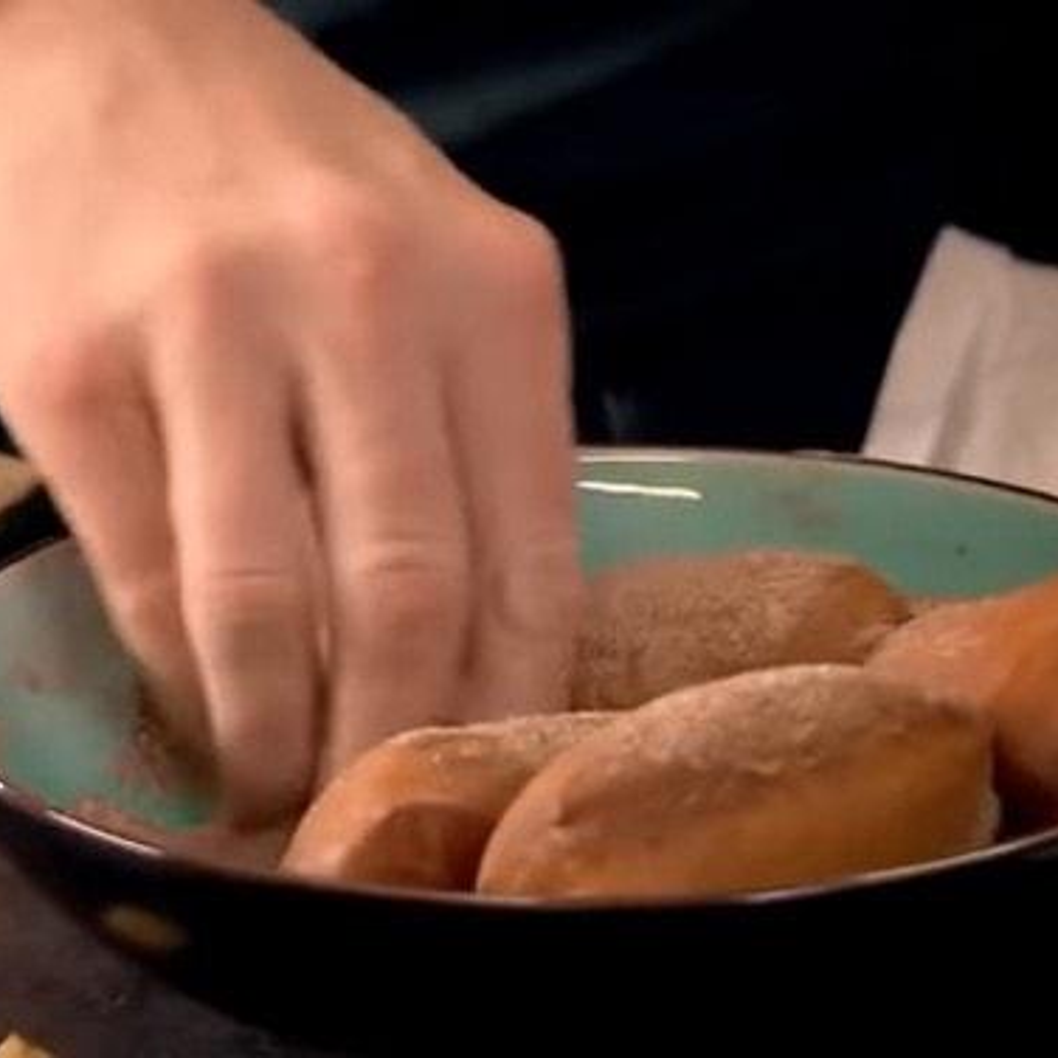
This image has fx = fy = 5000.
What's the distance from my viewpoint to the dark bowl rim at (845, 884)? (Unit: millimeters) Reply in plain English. Seen from the camera, the dark bowl rim at (845, 884) lies at a depth of 749 mm.
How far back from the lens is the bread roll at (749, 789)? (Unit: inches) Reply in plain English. In camera coordinates, the bread roll at (749, 789) has a depth of 30.0 in.
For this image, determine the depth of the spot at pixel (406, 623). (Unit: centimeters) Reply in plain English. The spot at pixel (406, 623) sits 84.7 cm from the camera.
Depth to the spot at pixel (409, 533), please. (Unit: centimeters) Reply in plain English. The spot at pixel (409, 533) appears at a camera distance of 85.3 cm.
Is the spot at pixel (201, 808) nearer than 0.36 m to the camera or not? No
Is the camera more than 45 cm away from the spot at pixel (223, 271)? Yes
